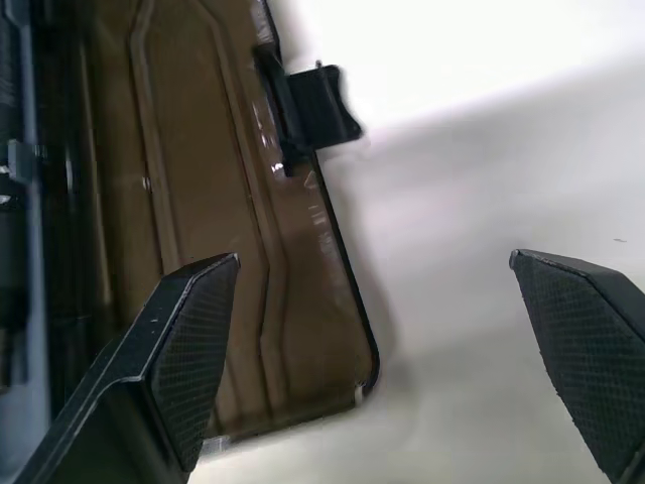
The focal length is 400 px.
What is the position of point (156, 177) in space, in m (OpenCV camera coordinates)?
(-0.058, -0.023, 0.142)

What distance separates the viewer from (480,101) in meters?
0.141

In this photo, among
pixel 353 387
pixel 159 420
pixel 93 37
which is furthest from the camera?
pixel 93 37

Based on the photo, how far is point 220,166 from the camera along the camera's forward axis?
14.1 centimetres

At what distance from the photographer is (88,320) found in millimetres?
127

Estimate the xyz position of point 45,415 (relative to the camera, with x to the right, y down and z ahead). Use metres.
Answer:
(-0.075, 0.048, 0.109)

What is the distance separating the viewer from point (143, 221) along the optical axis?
0.448 feet

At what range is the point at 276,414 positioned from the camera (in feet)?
0.374

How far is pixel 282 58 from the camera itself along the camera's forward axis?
0.153m

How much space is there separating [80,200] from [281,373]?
94 mm

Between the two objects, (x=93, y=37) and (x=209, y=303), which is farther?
(x=93, y=37)

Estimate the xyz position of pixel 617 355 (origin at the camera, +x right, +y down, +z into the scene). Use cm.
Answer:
(5.0, 1.9, 6.5)

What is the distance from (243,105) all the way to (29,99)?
0.077 meters

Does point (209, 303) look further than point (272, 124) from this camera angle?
No

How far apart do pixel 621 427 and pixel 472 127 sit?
102 mm

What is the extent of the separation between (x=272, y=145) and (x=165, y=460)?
0.106 m

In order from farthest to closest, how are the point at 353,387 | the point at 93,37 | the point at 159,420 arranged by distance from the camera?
the point at 93,37 > the point at 353,387 > the point at 159,420

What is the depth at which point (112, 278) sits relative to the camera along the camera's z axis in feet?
0.435

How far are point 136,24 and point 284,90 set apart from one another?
7.2 cm

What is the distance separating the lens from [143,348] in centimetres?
6.1

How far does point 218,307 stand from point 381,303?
0.182 feet

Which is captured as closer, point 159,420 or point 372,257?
point 159,420

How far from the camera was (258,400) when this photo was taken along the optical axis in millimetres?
116
